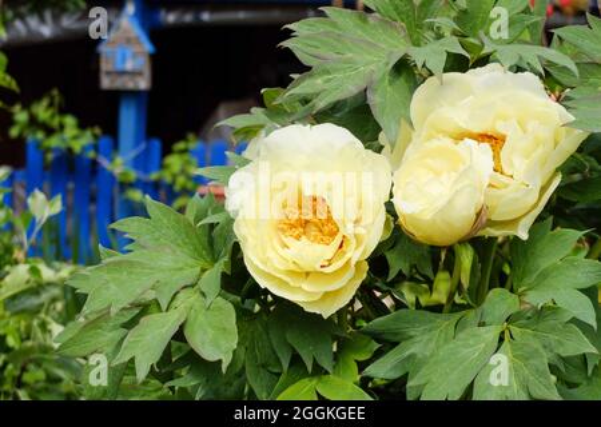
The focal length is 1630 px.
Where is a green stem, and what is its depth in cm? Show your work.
Location: (486, 267)
Opposite edges: (481, 303), (493, 238)
Apparent size = √((493 − 481)² + (303 − 238)²) = 66 px
Actual size ≈ 6.9 cm
Depth = focal length × actual size / apparent size = 1630 × 6.9 / 66 = 170.4 cm
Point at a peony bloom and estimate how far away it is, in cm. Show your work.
Location: (310, 214)
Opposite edges: (306, 310), (314, 126)
Apparent size = √((314 − 306)² + (310 − 126)²) = 184 px
Actual size ≈ 18.6 cm
Depth = focal length × actual size / apparent size = 1630 × 18.6 / 184 = 164.8 cm
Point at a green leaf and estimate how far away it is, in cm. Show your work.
Location: (147, 262)
Opposite edges: (83, 308), (202, 230)
Apparent size = √((202 − 83)² + (308 − 230)²) = 142 px
Actual size ≈ 14.7 cm
Depth = focal length × actual size / apparent size = 1630 × 14.7 / 142 = 168.7 cm
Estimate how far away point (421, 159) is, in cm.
164.9
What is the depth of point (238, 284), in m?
1.697
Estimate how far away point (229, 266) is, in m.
1.678
